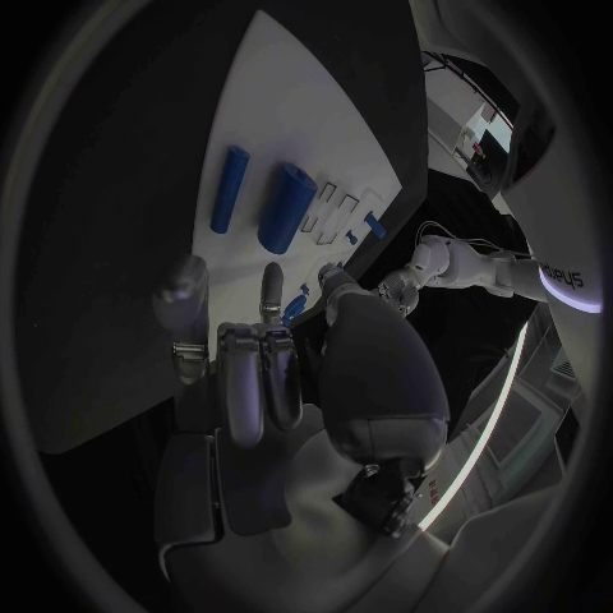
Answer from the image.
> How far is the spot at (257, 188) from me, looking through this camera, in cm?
12.6cm
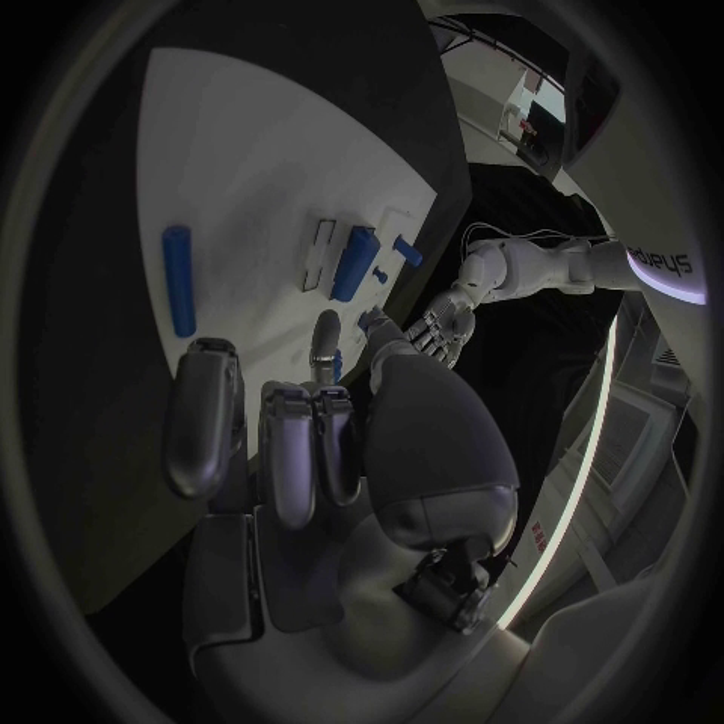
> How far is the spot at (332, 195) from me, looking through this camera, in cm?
14.4cm
